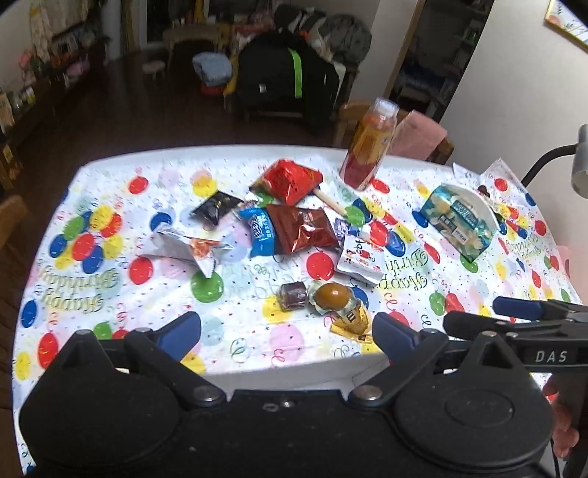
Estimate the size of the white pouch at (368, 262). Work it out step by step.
Real size ≈ 6.9 cm
Edge pixels: (341, 251), (384, 270)
Apparent size = √((384 − 341)² + (270 − 251)²) = 47 px
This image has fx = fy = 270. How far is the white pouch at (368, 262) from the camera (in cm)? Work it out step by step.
Depth = focal length × real size ÷ apparent size = 270 × 6.9 ÷ 47 = 39.6 cm
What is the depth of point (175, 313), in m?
0.32
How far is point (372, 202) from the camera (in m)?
0.50
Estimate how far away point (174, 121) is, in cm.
179.7
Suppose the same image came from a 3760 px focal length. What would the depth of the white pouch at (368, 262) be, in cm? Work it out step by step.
Depth = focal length × real size ÷ apparent size = 3760 × 6.9 ÷ 47 = 552.0 cm
